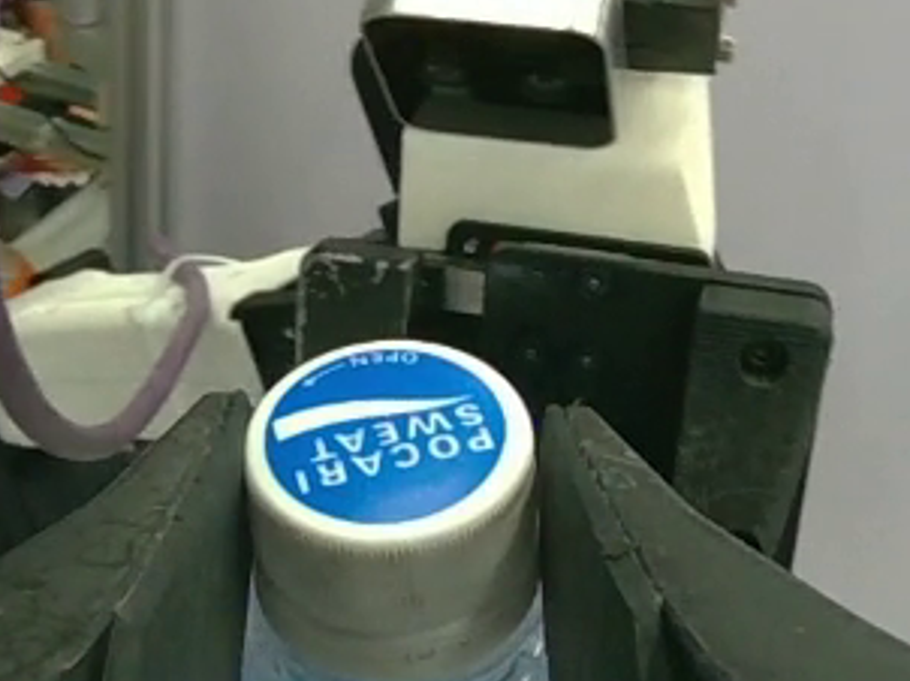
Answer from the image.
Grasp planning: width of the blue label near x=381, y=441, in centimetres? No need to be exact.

2

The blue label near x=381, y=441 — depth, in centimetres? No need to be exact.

13

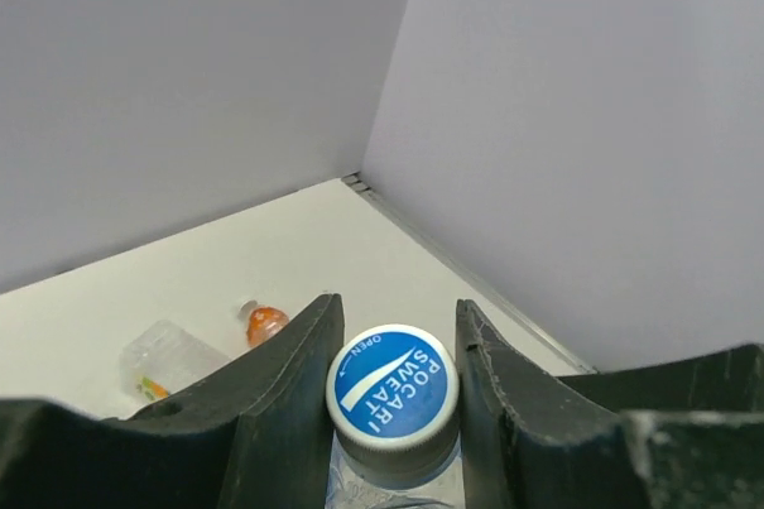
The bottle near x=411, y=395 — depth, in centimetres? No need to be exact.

11

